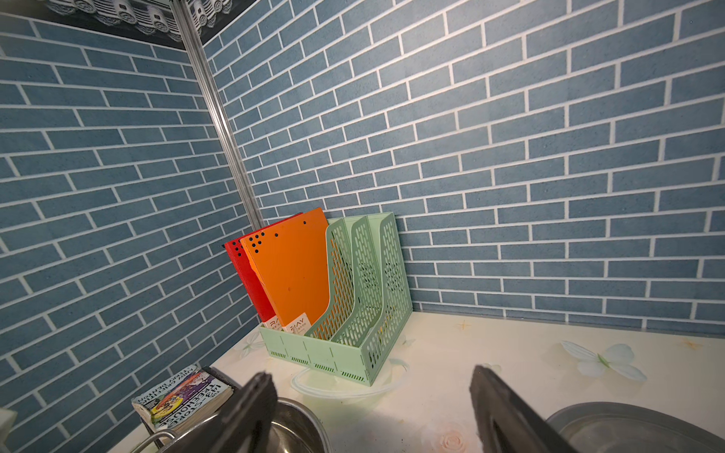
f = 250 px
- range to the surface at [190, 327]: 0.748 m
- farther from lens, the surface at [471, 432] or the surface at [474, 81]: the surface at [474, 81]
- farther from lens, the surface at [162, 218] or the surface at [635, 327]: the surface at [162, 218]
- the surface at [619, 193] camera distance: 0.445 m
- distance camera to the surface at [362, 87]: 0.595 m
- est. distance the surface at [619, 193] to the surface at [362, 87]: 0.538 m
